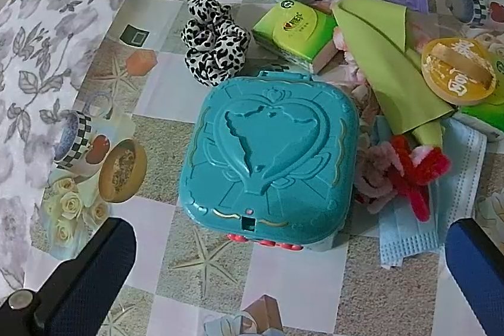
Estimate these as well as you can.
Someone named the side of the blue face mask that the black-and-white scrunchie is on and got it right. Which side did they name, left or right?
Left.
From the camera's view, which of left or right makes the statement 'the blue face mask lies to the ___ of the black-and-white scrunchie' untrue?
Left.
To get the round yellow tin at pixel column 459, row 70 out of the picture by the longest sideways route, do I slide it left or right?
Left.
